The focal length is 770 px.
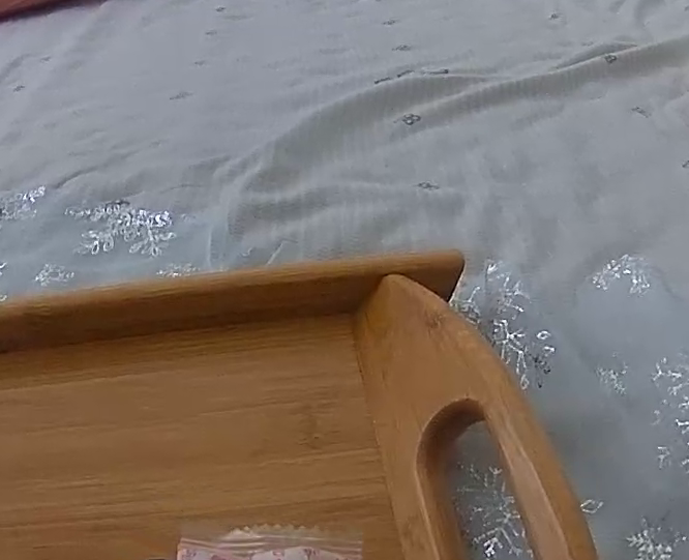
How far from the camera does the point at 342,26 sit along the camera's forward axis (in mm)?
629

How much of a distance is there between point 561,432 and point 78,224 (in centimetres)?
24.2

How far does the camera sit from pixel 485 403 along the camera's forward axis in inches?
7.82

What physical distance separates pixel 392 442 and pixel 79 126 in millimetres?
346

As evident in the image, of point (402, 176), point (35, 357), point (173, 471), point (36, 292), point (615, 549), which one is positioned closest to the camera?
point (615, 549)

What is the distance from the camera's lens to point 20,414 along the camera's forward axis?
0.238m

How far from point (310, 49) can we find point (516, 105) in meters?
0.188

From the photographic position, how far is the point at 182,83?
53.4 cm

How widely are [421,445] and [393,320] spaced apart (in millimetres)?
55

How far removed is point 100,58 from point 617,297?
1.635 feet

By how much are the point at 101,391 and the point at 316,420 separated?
0.073 metres

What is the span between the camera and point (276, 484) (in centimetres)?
21.2

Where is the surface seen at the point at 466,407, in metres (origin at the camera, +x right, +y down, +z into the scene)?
(0.033, 0.034, 0.207)

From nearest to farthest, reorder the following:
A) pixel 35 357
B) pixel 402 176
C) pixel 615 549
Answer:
pixel 615 549, pixel 35 357, pixel 402 176

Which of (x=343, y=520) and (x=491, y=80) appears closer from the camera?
(x=343, y=520)

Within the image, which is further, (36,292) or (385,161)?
(385,161)

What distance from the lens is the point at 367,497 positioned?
0.681ft

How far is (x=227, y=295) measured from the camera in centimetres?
26.9

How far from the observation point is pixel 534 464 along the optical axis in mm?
175

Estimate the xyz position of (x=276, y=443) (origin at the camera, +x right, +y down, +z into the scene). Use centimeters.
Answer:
(-2.0, 4.8, 22.6)

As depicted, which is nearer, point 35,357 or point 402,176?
point 35,357

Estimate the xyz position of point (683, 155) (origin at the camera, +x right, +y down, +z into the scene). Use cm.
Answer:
(18.8, -7.3, 39.8)

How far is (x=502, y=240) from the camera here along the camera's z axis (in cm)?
32.9
